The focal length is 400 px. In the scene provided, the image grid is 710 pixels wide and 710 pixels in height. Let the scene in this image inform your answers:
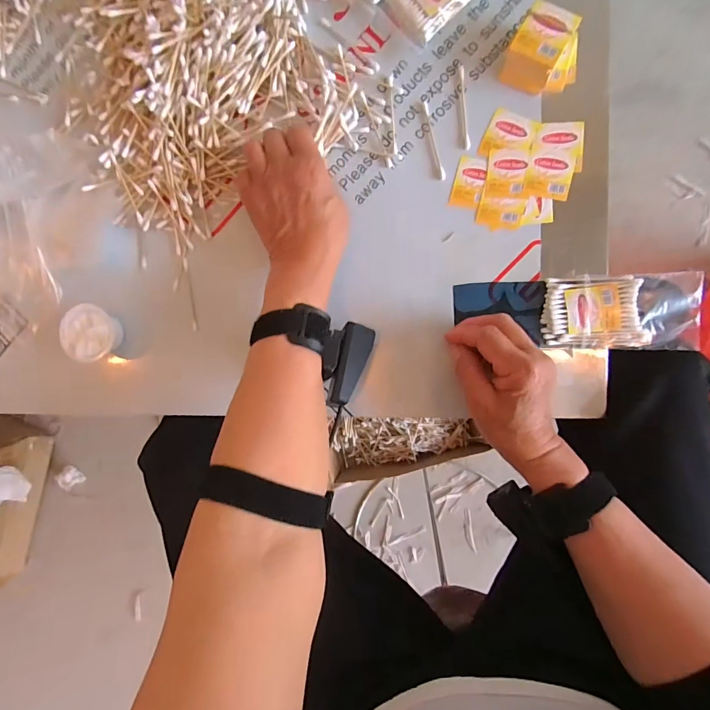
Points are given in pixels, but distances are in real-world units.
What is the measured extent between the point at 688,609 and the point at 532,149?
1.191 feet

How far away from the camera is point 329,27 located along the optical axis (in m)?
0.37

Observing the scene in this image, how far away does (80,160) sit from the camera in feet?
1.28

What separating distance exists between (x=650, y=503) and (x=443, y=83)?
41.2 centimetres

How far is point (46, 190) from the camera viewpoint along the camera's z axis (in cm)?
39.1

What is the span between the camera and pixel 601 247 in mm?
349

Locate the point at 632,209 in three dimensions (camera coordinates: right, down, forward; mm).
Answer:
(523, -274, 749)

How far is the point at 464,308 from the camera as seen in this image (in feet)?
1.20

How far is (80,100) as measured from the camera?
391 millimetres

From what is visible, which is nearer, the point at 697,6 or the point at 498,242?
the point at 498,242

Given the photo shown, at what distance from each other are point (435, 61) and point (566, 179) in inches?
6.27

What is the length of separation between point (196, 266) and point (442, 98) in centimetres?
27.9

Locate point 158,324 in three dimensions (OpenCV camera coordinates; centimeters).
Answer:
(-19.6, -3.1, 39.6)

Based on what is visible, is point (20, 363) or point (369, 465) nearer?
point (20, 363)

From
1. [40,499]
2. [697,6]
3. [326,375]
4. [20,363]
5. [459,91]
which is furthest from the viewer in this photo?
[40,499]

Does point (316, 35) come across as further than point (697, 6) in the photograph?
No

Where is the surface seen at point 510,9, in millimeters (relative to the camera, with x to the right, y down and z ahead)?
(138, -306, 351)

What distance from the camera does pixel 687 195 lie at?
749mm

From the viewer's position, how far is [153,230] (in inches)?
15.25

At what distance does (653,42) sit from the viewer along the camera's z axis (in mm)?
720

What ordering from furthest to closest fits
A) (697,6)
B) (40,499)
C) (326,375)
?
(40,499) > (697,6) > (326,375)

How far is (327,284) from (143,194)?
8.43 inches

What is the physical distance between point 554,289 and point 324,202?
0.699ft
